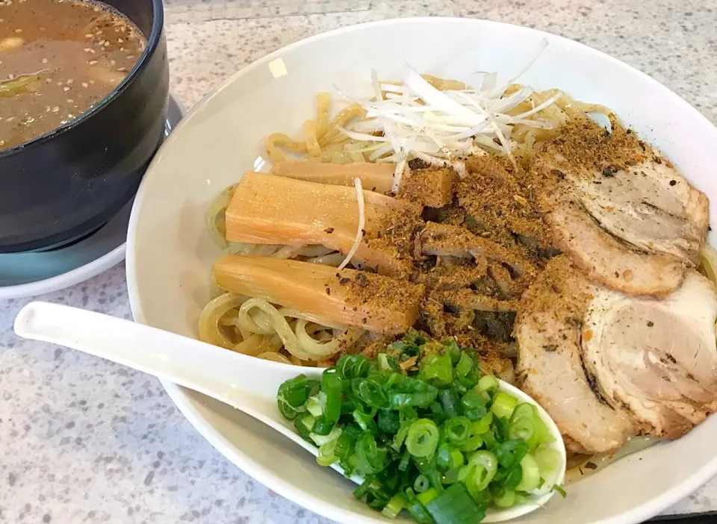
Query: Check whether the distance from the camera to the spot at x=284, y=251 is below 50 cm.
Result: yep
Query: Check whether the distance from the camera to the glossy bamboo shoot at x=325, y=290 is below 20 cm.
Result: nope
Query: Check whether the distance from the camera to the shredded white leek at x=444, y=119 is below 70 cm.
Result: yep
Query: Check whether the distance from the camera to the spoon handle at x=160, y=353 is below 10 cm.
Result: nope
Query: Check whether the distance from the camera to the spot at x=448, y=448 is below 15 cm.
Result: nope
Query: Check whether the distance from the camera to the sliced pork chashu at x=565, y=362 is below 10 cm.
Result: nope
